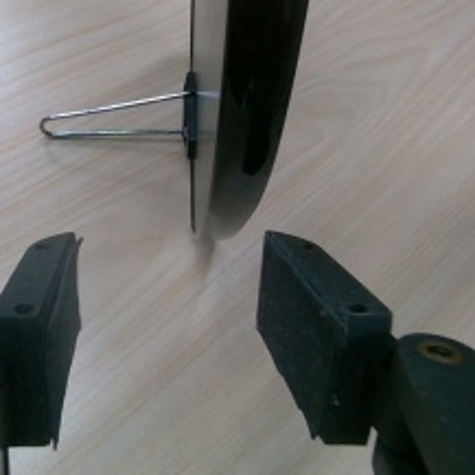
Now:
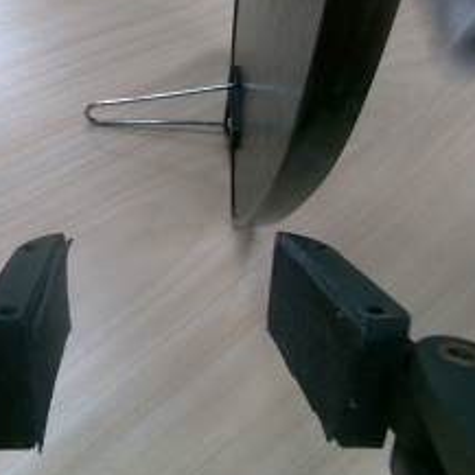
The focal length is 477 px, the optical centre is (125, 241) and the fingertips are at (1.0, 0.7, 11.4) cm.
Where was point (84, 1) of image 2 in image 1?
[44, 7]
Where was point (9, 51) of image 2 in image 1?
out of view
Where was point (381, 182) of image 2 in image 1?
[345, 184]
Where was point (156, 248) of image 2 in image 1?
[115, 264]
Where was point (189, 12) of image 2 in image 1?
[147, 16]
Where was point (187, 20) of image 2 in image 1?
[145, 25]
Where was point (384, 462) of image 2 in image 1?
[367, 460]
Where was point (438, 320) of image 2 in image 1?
[409, 318]
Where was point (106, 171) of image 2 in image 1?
[63, 186]
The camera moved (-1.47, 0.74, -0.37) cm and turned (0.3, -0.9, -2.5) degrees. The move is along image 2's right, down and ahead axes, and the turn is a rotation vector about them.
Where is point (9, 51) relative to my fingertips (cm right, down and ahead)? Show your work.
Match in image 1: out of view, so can't triangulate
Depth ~ 25.6 cm
Right of the camera = (x - centre x) * depth / focal length = (9 - 125) * 25.6 / 477 = -6.2 cm
Down from the camera = (y - centre y) * depth / focal length = (51 - 241) * 25.6 / 477 = -10.2 cm
From the fingertips = (right, down, depth) - fingertips = (-6.2, -10.2, 25.6) - (1.0, 0.7, 11.4) = (-7.2, -10.9, 14.2) cm
Between the fingers? no
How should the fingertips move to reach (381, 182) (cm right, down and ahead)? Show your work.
Match in image 1: (345, 184)
Lens distortion: small
Without the rotation = (345, 184) rotated by (-0.3, 0.9, 2.5) degrees = (356, 196)
Disparity in x = 356 - 381 = -25 px
Pixels from centre = 356 - 125 = 231 px
Depth = (focal length * move right - pixels from centre * move ahead) / disparity = (477 * (-1.47) - 231 * (-0.37)) / (-25) = (-701.19 - (-85.47)) / (-25) = -615.72 / (-25) = 24.6 cm
Right of the camera ~ 13.4 cm
Down from the camera ~ -3.1 cm
From the fingertips = (right, down, depth) - fingertips = (13.4, -3.1, 24.6) - (1.0, 0.7, 11.4) = (12.4, -3.8, 13.2) cm
Between the fingers? no
